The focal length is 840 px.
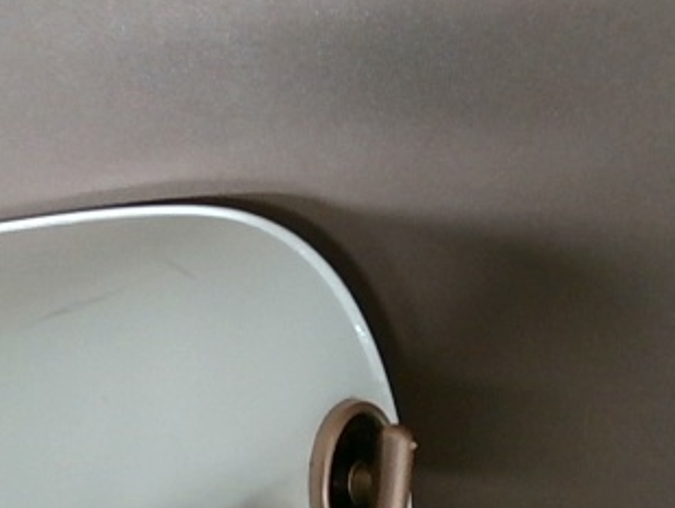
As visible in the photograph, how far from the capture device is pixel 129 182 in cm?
26.3

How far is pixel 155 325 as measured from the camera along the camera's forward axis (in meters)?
0.176

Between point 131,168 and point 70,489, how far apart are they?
140 millimetres

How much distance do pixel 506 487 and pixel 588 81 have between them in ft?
0.370

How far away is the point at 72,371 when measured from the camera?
0.157 metres

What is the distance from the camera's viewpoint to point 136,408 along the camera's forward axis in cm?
15.8

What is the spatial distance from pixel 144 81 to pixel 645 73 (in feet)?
0.459

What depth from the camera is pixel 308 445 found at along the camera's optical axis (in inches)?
7.43

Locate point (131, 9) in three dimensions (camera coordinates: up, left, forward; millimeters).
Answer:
(69, 58, 244)

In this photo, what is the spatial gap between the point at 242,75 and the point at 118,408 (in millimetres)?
111

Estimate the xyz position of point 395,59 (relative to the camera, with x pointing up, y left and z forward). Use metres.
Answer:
(0.048, -0.014, 0.212)

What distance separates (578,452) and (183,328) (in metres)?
0.111

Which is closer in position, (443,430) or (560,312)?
(560,312)

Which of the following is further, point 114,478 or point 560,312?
point 560,312

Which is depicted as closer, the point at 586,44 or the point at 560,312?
the point at 586,44

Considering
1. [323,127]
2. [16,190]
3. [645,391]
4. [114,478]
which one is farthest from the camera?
[16,190]

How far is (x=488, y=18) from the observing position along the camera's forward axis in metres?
0.198

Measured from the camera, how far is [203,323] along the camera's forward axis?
7.19 inches

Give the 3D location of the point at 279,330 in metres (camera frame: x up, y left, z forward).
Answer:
(-0.018, 0.013, 0.196)

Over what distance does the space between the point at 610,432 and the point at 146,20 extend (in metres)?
0.170

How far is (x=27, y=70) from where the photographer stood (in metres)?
0.269

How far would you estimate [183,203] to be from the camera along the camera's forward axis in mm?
253

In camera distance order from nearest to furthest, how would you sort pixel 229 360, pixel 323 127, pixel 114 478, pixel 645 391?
pixel 114 478, pixel 229 360, pixel 645 391, pixel 323 127
